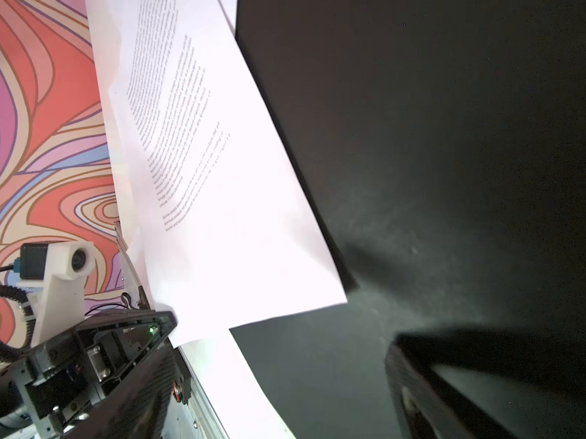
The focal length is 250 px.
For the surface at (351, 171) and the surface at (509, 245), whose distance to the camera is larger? surface at (351, 171)
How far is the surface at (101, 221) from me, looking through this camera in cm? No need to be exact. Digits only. 54
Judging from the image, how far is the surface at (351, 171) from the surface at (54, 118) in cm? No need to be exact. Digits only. 58
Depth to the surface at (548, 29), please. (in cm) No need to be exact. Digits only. 6
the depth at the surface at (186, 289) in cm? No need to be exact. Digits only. 24
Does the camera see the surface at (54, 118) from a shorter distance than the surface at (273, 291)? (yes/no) No
